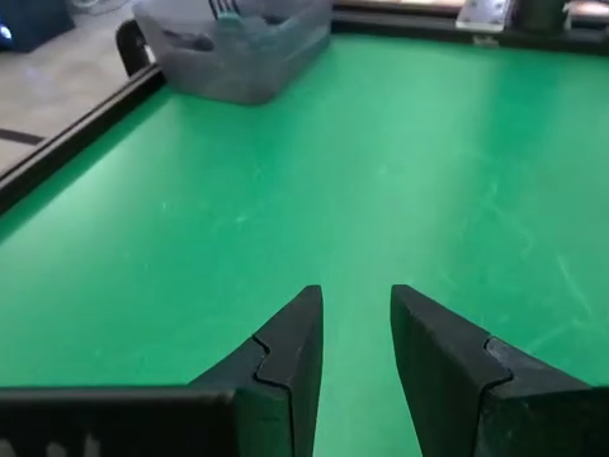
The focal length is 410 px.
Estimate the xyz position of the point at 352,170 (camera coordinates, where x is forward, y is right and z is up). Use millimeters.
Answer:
(322, 38, 45)

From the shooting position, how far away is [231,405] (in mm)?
35

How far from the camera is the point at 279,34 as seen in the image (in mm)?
386

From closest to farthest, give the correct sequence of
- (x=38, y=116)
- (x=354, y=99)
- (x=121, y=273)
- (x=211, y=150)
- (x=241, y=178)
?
1. (x=121, y=273)
2. (x=241, y=178)
3. (x=211, y=150)
4. (x=354, y=99)
5. (x=38, y=116)

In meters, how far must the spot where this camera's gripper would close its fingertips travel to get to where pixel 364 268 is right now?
0.15

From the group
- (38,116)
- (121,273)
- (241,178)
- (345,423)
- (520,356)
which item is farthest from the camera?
(38,116)

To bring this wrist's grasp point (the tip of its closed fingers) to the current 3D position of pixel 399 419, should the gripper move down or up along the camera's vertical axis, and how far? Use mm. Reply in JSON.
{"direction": "down", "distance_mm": 70}

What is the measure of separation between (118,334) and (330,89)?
29.6cm

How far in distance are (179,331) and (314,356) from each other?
0.18 meters

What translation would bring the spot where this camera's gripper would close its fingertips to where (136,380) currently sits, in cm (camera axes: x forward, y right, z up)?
(11.1, -10.3, -6.1)

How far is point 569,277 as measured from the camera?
23.6 centimetres

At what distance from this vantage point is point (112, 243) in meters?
0.29

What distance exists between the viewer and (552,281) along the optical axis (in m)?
0.23

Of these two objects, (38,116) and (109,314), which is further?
(38,116)

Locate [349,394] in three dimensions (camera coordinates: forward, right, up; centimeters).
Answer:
(20.3, 2.3, -8.2)

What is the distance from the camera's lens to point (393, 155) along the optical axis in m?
0.33

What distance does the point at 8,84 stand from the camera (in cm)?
249.0

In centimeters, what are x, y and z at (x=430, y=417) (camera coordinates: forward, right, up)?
(7.7, 2.4, -3.6)

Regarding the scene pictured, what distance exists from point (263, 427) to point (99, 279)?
0.26m

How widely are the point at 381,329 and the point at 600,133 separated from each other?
260 millimetres

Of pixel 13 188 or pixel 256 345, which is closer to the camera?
pixel 256 345

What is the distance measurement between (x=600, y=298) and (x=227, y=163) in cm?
27.6

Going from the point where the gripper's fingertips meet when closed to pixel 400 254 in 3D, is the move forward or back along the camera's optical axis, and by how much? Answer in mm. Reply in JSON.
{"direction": "forward", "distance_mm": 151}

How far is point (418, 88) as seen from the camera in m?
0.40

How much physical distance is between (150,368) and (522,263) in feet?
0.74

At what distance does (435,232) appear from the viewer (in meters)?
0.27

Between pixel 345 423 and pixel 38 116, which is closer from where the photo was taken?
pixel 345 423
